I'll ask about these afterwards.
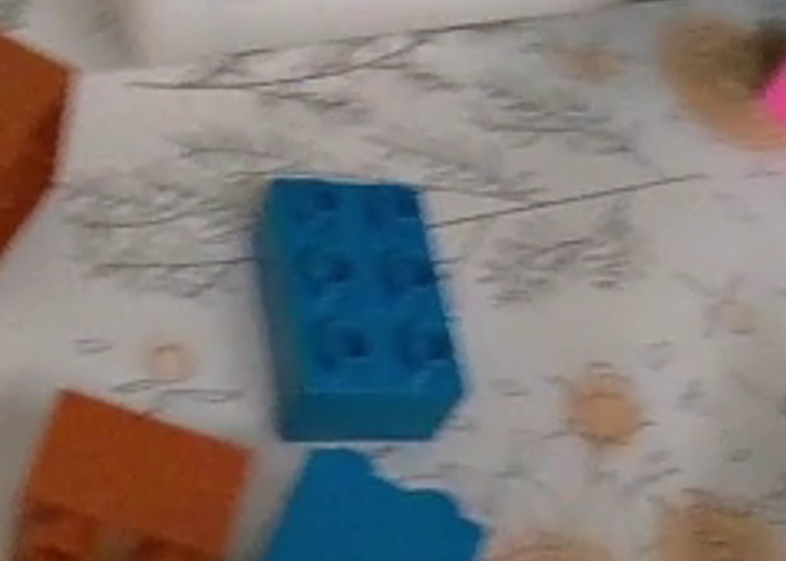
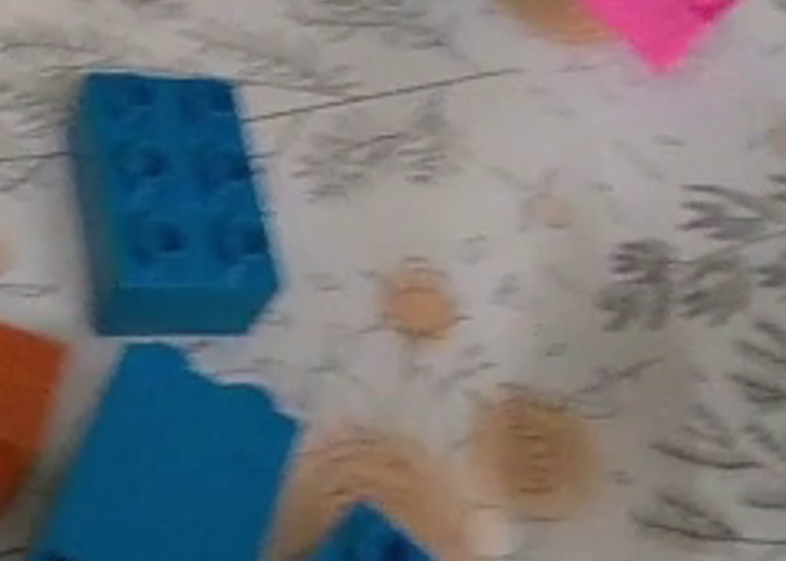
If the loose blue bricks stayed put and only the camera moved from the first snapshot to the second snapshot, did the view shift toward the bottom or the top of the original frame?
the bottom
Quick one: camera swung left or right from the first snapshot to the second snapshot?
right
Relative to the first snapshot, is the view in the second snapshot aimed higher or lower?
lower
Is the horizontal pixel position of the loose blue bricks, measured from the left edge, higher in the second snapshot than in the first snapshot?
no
